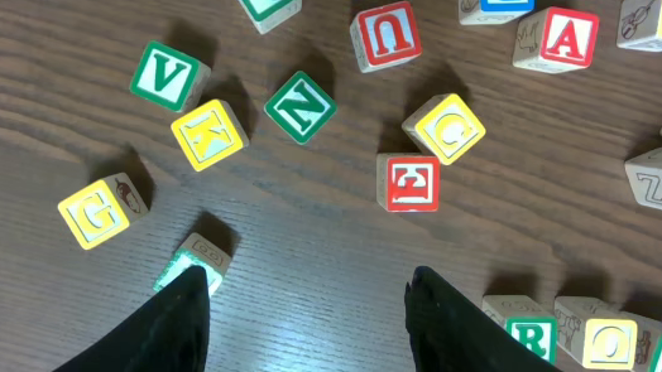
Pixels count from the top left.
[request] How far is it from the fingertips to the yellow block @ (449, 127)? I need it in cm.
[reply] 15.7 cm
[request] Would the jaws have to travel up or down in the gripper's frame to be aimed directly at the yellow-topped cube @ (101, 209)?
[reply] Down
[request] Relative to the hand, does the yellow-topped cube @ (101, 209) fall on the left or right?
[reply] Left
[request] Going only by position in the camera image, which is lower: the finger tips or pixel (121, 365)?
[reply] Pixel (121, 365)
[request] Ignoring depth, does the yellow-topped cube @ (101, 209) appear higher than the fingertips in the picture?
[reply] Yes
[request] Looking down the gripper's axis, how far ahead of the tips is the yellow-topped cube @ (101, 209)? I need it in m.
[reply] 0.112 m
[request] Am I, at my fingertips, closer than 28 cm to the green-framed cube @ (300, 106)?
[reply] Yes
